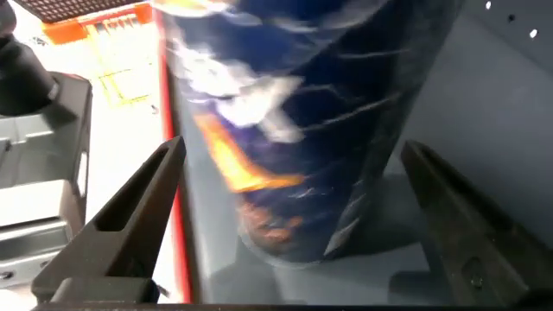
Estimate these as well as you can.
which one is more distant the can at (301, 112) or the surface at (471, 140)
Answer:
The surface at (471, 140) is further away.
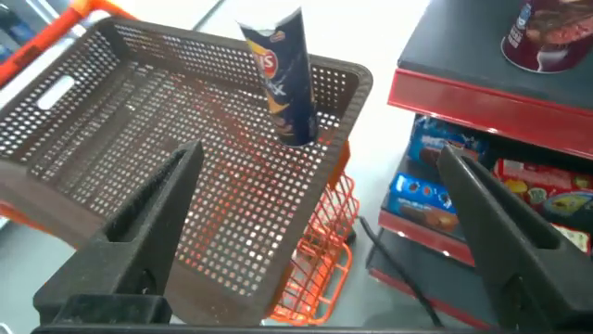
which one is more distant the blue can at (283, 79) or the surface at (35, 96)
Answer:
The surface at (35, 96) is further away.
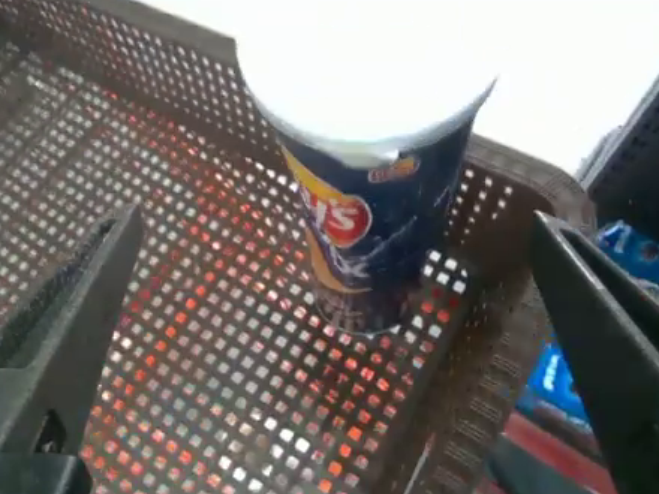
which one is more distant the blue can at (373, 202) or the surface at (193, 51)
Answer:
The surface at (193, 51) is further away.
